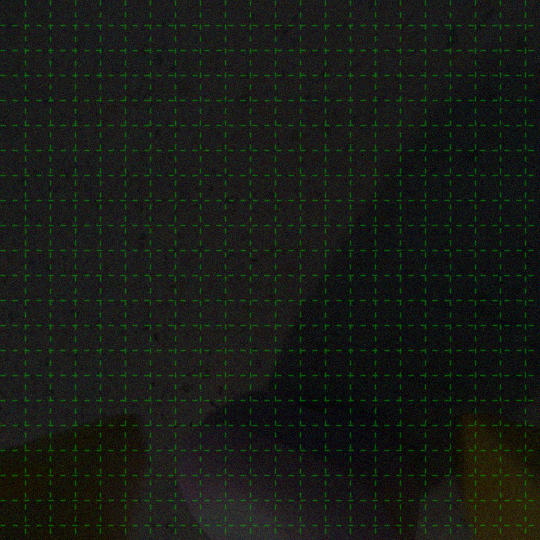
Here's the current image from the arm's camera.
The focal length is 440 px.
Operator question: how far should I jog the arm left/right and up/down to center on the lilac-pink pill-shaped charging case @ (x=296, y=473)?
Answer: left by 0.0 centimeters, down by 0.6 centimeters
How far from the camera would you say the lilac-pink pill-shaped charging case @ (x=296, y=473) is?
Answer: ~9.2 centimeters
